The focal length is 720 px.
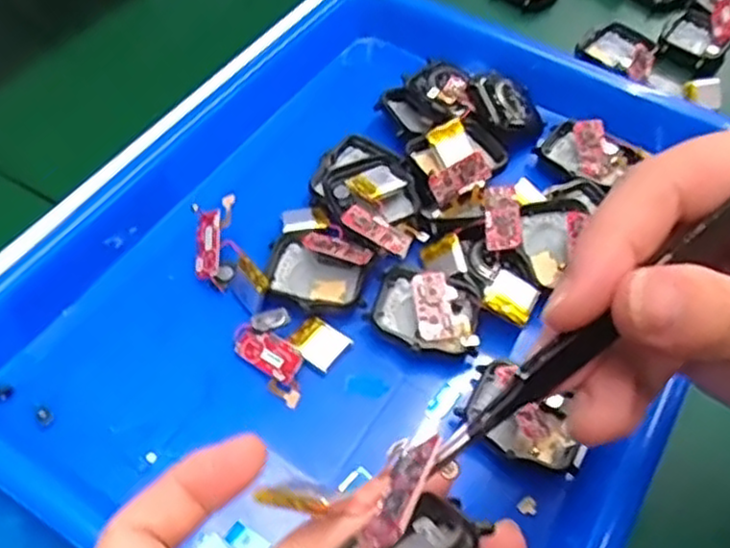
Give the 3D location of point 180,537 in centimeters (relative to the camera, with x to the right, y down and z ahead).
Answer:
(-4.7, 6.7, 18.0)

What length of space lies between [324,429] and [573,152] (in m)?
0.202

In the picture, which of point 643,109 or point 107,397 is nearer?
point 107,397

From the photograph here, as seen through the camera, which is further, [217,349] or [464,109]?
[464,109]

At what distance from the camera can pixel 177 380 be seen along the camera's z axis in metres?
0.291

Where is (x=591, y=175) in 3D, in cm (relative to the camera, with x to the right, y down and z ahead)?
(11.4, -5.0, 37.3)

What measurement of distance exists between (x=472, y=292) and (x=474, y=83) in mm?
119

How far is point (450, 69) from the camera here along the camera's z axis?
382 mm

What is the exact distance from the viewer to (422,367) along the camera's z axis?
0.979ft

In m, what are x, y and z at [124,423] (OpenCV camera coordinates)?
(-0.094, 0.059, 0.277)

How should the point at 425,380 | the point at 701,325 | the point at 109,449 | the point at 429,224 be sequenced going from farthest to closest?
1. the point at 429,224
2. the point at 425,380
3. the point at 109,449
4. the point at 701,325

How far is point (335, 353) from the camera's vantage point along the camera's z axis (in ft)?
0.980

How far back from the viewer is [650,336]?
0.167m

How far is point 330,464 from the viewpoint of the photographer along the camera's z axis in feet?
0.918

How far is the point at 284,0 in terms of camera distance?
1.251 metres

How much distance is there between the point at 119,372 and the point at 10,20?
196.8 cm

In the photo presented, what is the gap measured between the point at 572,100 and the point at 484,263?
0.143 meters

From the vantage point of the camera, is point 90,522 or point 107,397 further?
point 107,397

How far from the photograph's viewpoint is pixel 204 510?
183mm

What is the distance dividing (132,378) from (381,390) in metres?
0.103

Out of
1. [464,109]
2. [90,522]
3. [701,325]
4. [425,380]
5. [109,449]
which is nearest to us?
[701,325]

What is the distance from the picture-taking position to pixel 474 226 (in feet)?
1.079

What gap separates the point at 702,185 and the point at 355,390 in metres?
0.158
